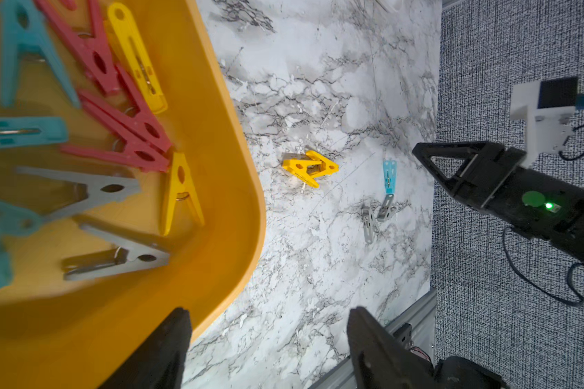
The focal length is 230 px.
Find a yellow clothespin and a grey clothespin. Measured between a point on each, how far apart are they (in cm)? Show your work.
Yellow clothespin: at (124, 37), depth ≈ 12.8 cm
Grey clothespin: at (108, 190), depth ≈ 13.5 cm
Gap across the image ≈ 8.1 cm
Depth gap = 13.5 - 12.8 = 0.7 cm
Total distance = sqrt(gap across the image^2 + depth gap^2) = sqrt(8.1^2 + 0.7^2) = 8.1 cm
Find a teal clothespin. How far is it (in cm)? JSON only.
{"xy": [24, 36], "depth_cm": 10.9}
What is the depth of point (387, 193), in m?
0.402
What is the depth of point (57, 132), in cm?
11.8
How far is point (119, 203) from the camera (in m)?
0.145
